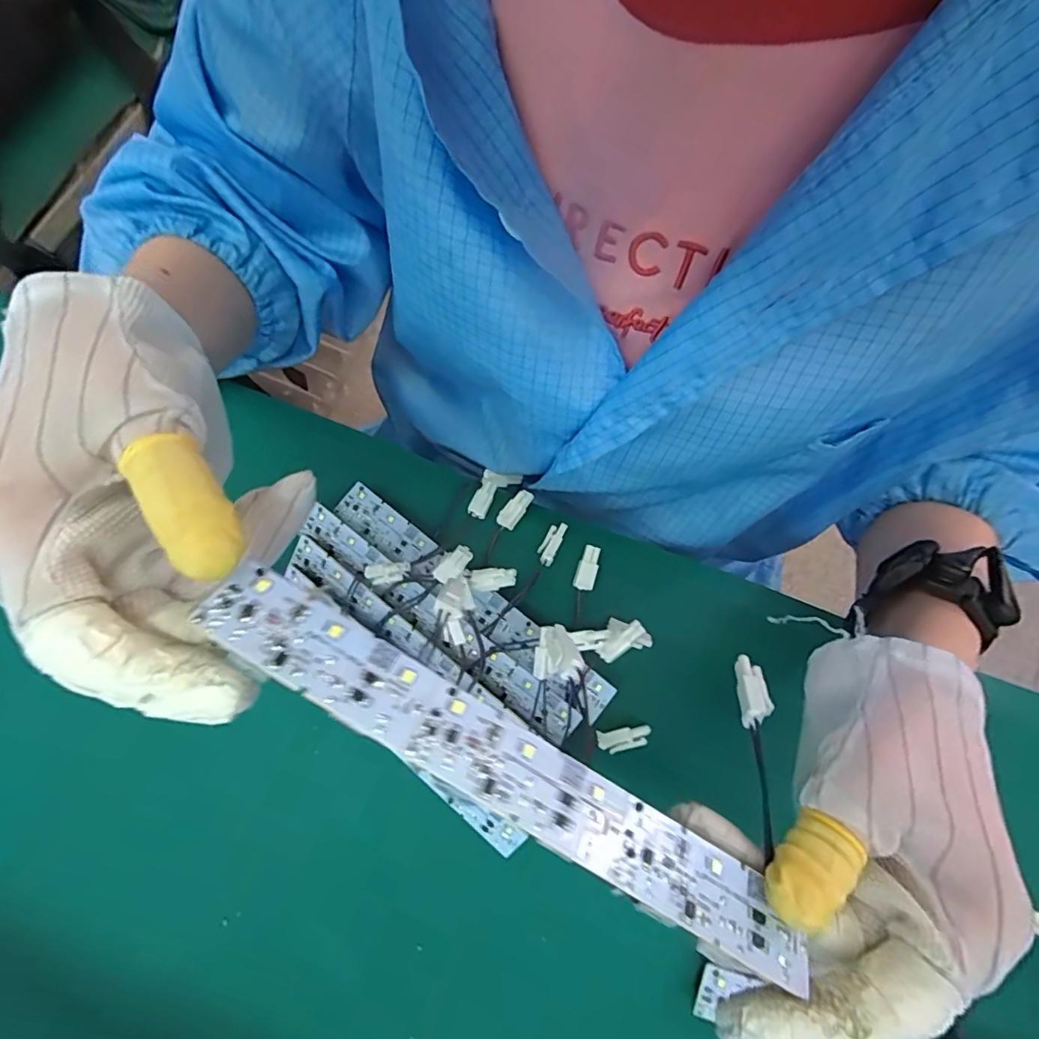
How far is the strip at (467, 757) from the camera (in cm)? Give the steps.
Opposite edges: (216, 589), (806, 964)
Physical size ≈ 19.5 cm
Apparent size = √((806 − 216)² + (964 − 589)²) = 699 px
Focal length ≈ 540 px
Distance from the camera = focal length × physical size / apparent size = 540 × 19.5 / 699 = 15.1 cm
